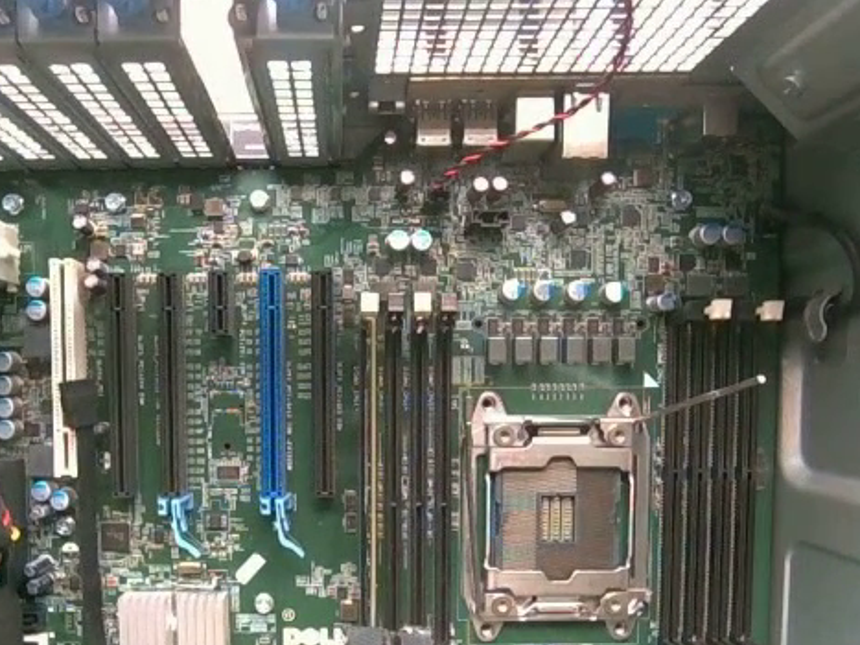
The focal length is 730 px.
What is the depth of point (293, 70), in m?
0.203
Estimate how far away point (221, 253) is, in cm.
29.4
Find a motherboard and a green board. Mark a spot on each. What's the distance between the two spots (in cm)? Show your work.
Motherboard: at (387, 376), depth ≈ 29.4 cm
Green board: at (326, 218), depth ≈ 29.3 cm
Difference across the image ≈ 6.8 cm
Depth difference = 29.4 - 29.3 = 0.1 cm
Total distance = √(difference across the image² + depth difference²) = √(6.8² + 0.1²) = 6.8 cm
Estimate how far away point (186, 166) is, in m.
0.290
